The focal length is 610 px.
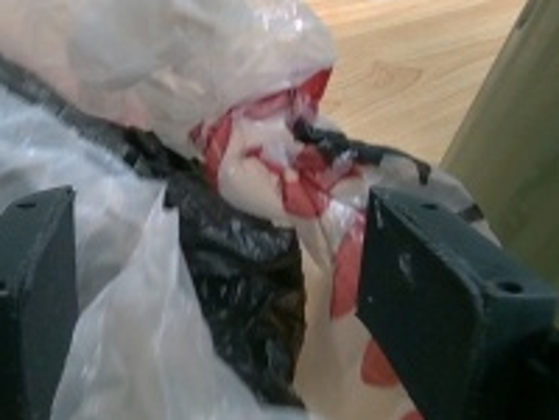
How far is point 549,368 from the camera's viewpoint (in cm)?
7.8

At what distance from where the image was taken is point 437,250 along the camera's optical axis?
0.088m

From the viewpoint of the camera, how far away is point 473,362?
80 millimetres

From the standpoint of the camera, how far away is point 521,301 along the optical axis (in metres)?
0.078

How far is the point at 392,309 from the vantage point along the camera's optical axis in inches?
3.90

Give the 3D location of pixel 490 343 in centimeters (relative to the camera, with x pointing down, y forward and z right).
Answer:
(1.6, 7.9, 2.5)

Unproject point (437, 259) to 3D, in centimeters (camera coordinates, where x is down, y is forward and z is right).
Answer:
(0.7, 8.7, 2.1)

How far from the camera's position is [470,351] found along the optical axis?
0.080m

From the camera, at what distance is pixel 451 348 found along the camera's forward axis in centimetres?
8.4

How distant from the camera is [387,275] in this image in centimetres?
10.0

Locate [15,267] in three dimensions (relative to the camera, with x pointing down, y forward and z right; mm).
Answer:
(7, 72, -33)

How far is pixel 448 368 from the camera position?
0.277ft
